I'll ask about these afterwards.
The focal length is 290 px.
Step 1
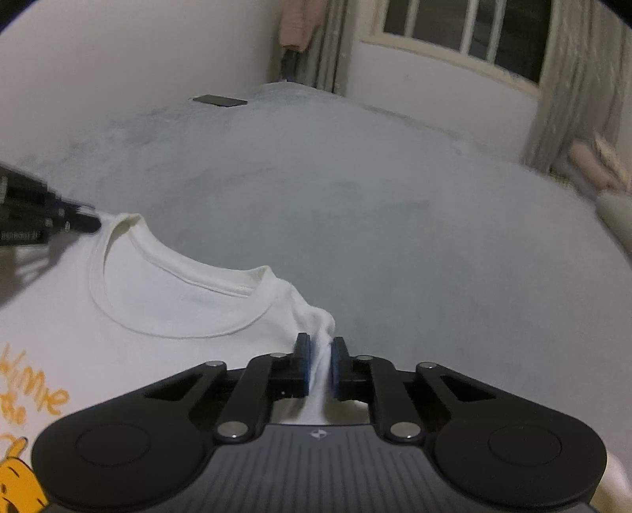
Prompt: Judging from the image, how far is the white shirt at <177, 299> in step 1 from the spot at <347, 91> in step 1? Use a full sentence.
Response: In the real scene, the white shirt at <177, 299> in step 1 and the spot at <347, 91> in step 1 are separated by 2.31 m, point to point.

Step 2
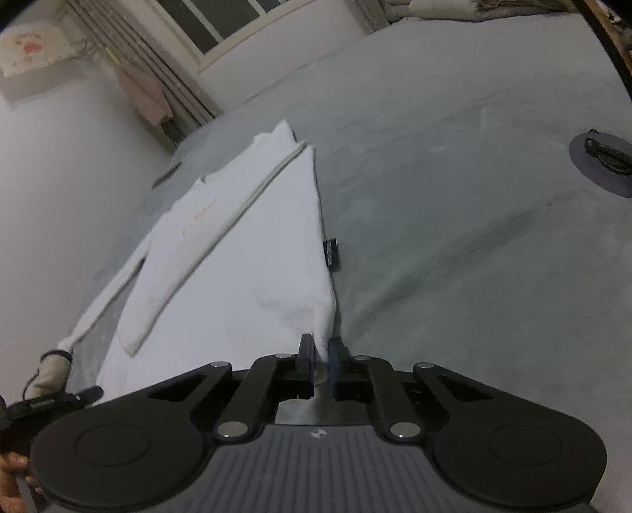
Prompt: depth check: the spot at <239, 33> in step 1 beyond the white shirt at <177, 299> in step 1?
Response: yes

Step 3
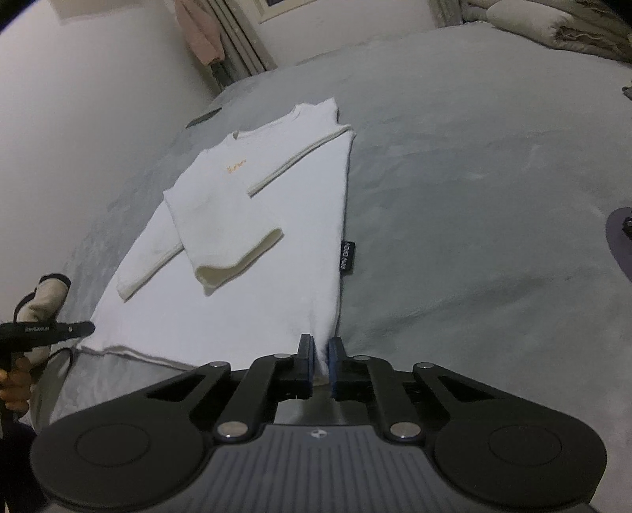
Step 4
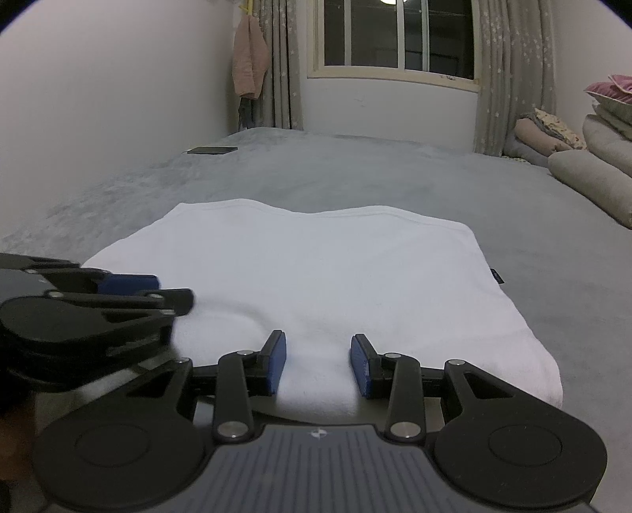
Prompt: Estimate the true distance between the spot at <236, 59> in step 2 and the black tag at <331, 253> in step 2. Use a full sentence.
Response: The spot at <236, 59> in step 2 and the black tag at <331, 253> in step 2 are 2.66 m apart.

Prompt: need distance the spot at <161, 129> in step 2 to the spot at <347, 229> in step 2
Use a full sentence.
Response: The spot at <347, 229> in step 2 lies at a distance from the spot at <161, 129> in step 2 of about 2.68 m.

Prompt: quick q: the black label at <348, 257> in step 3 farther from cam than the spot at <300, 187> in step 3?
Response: no

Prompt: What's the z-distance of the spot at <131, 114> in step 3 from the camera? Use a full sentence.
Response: The camera's distance to the spot at <131, 114> in step 3 comes out to 1.42 m.

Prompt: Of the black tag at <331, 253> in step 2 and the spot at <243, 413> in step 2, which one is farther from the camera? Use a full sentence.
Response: Of the spot at <243, 413> in step 2 and the black tag at <331, 253> in step 2, the one with the larger depth is the black tag at <331, 253> in step 2.

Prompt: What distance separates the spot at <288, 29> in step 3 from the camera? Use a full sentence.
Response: Seen from the camera, the spot at <288, 29> in step 3 lies at a depth of 1.86 m.

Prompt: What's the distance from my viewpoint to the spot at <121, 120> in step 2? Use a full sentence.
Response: From where the picture was taken, the spot at <121, 120> in step 2 is about 1.83 m away.

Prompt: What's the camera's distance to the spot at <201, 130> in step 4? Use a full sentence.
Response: Measured from the camera, the spot at <201, 130> in step 4 is 1.87 m away.

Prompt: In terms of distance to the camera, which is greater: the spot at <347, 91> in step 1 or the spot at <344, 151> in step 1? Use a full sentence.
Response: Checking the spot at <347, 91> in step 1 against the spot at <344, 151> in step 1, the farther from the camera turns out to be the spot at <347, 91> in step 1.

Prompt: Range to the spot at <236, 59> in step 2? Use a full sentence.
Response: The photo places the spot at <236, 59> in step 2 at a depth of 1.98 m.

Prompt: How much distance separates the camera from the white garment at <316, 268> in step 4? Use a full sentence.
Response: From the lens, the white garment at <316, 268> in step 4 is about 0.20 m away.

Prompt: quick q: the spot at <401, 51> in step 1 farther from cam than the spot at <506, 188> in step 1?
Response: yes

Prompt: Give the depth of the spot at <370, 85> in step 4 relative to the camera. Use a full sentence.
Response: The camera sees the spot at <370, 85> in step 4 at a depth of 2.00 m.

